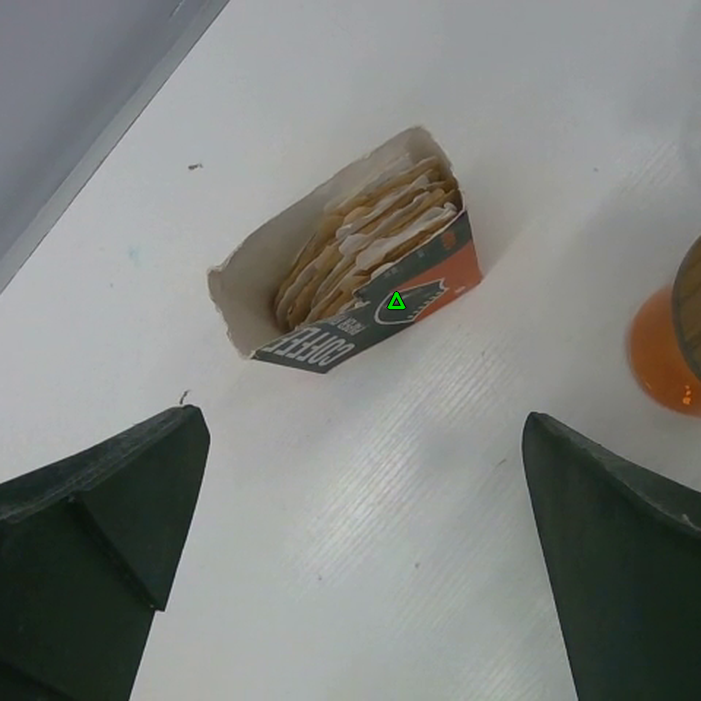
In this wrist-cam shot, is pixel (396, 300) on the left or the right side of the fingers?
right
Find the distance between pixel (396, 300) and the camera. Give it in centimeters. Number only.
33.8
